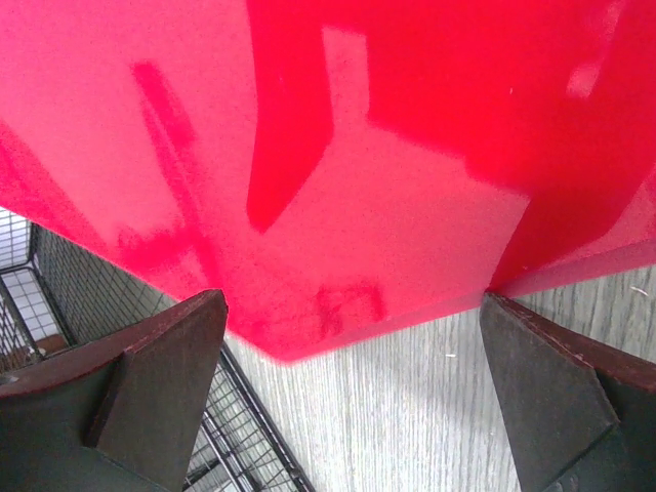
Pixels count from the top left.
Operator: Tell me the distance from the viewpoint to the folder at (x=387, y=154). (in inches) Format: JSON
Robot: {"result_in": 6.0}
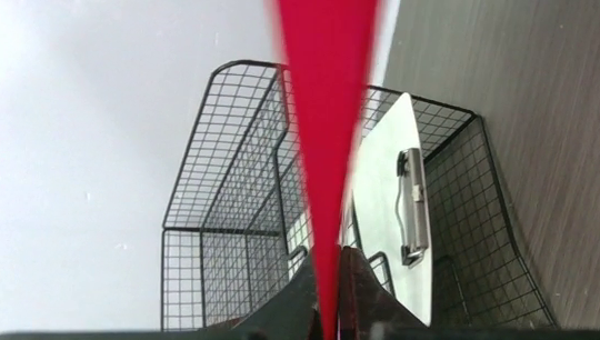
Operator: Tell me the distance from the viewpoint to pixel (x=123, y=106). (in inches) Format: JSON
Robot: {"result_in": 22.3}
